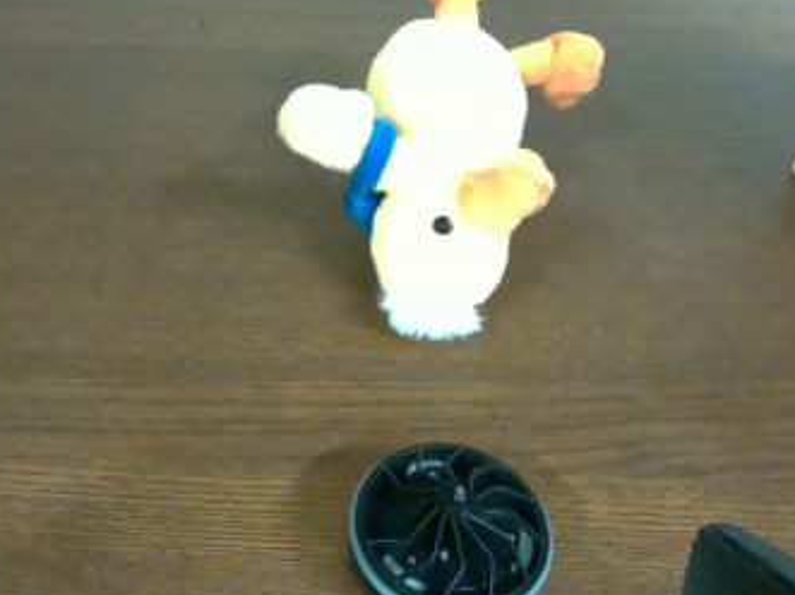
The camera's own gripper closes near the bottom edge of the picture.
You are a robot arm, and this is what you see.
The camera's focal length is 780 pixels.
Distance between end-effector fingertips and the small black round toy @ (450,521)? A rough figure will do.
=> approximately 4 inches
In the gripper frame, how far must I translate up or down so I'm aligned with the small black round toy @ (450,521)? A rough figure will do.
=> 3 inches down
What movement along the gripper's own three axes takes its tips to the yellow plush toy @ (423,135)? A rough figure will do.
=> 1 inch right, 0 inches up, 8 inches forward
